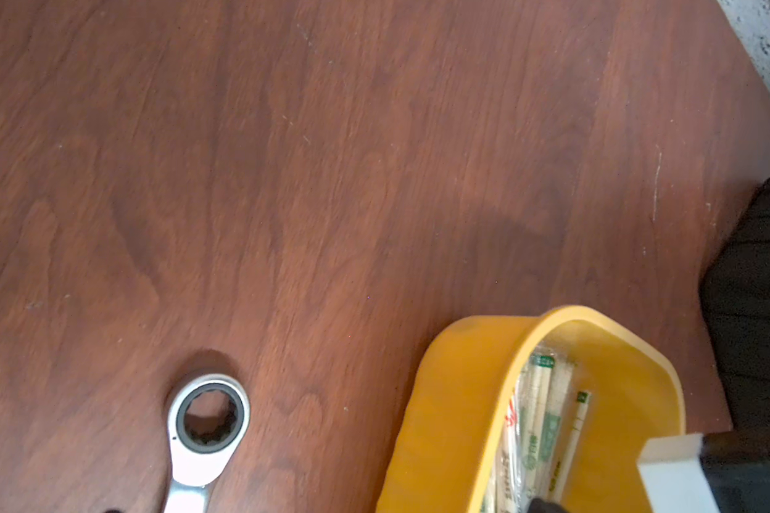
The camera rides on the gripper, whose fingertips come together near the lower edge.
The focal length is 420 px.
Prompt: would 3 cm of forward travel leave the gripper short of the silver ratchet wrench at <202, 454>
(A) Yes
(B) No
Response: A

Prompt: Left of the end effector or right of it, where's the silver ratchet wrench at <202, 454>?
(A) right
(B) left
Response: B

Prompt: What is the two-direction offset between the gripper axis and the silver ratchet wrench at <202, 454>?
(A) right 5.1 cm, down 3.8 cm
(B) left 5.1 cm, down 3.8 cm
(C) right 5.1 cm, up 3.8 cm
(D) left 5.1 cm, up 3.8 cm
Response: B

